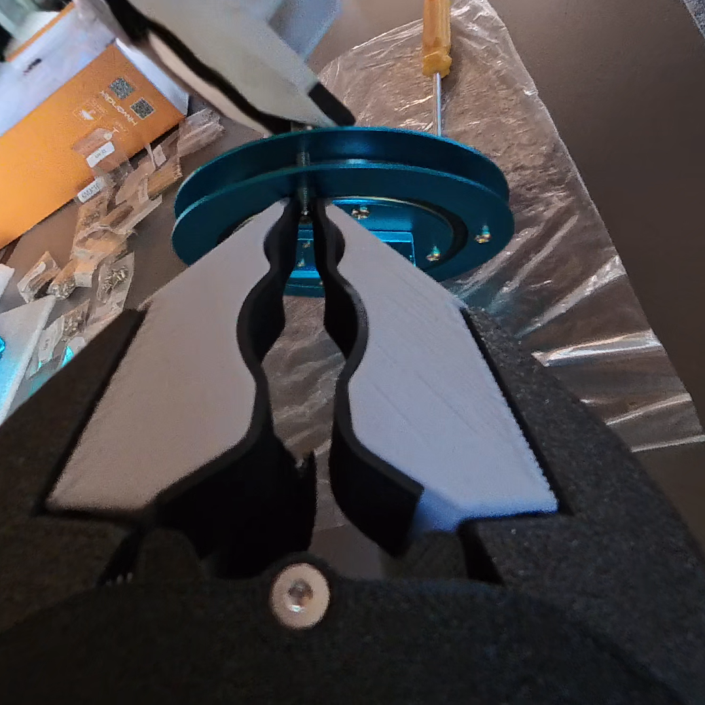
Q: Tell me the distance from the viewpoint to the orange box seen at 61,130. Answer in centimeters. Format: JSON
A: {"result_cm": 42.1}
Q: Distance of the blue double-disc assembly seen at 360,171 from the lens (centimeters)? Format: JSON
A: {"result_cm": 13.3}
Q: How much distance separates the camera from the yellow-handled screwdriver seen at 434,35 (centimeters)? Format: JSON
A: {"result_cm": 29.1}
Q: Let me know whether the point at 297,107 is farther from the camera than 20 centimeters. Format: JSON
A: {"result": false}
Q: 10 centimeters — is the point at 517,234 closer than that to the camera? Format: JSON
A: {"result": false}
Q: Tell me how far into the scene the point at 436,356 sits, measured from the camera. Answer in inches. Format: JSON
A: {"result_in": 3.5}
